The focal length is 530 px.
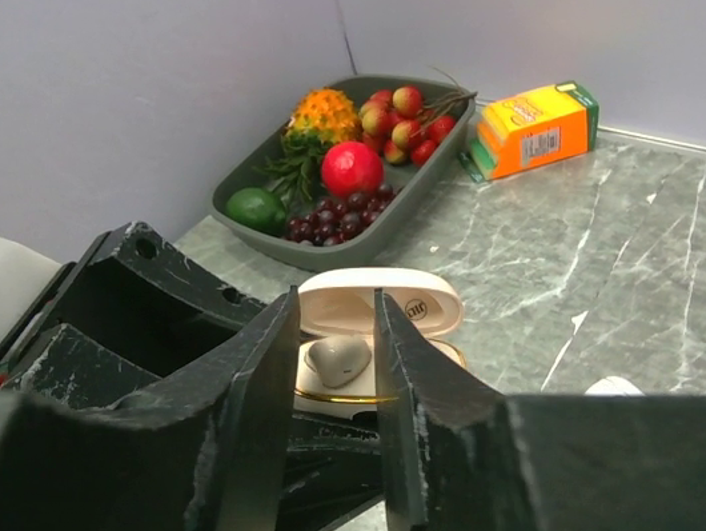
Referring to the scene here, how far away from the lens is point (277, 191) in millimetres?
685

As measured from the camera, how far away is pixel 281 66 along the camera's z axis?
80.4cm

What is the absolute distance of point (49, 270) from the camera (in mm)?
170

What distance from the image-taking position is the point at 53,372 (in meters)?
0.127

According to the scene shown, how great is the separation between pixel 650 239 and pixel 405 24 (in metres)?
0.481

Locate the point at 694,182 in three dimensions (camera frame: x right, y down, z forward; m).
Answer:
(0.390, -0.095, 0.589)

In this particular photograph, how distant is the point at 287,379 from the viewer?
122 mm

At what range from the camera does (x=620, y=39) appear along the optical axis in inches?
24.22

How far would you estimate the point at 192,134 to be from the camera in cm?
72.8

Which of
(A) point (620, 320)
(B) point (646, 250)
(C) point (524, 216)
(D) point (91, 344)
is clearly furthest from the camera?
(C) point (524, 216)

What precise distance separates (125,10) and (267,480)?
65.7 centimetres

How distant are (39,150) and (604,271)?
2.073 ft

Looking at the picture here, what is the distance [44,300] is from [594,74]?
2.294 feet

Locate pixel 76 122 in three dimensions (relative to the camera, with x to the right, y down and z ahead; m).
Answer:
(-0.326, -0.169, 0.606)

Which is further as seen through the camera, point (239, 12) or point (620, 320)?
point (239, 12)

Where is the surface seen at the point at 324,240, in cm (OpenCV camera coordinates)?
(-3.3, -2.8, 59.7)

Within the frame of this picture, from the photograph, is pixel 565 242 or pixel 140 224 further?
pixel 565 242

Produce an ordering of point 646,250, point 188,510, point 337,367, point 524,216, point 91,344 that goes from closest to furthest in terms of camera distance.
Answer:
point 188,510, point 91,344, point 337,367, point 646,250, point 524,216

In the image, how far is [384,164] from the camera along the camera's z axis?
2.384 feet

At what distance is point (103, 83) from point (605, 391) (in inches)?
24.60

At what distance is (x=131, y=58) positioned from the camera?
2.058 feet

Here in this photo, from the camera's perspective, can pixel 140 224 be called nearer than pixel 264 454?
No

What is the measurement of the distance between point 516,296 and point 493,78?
38.5 centimetres
